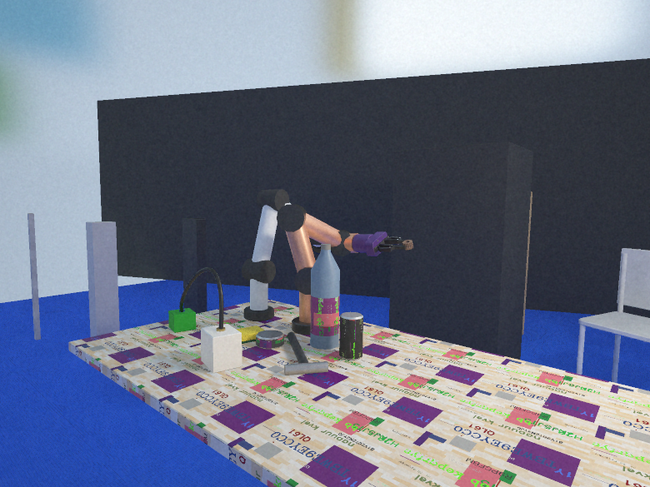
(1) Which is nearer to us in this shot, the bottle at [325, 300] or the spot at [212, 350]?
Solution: spot at [212, 350]
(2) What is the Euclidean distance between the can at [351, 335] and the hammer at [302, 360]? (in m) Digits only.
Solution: 0.152
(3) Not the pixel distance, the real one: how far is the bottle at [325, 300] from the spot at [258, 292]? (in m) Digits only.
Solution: 0.389
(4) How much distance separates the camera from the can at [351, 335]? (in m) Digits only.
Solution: 1.118
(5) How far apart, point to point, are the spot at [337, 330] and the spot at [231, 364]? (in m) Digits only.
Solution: 0.332
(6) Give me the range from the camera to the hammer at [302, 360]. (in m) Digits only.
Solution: 1.058
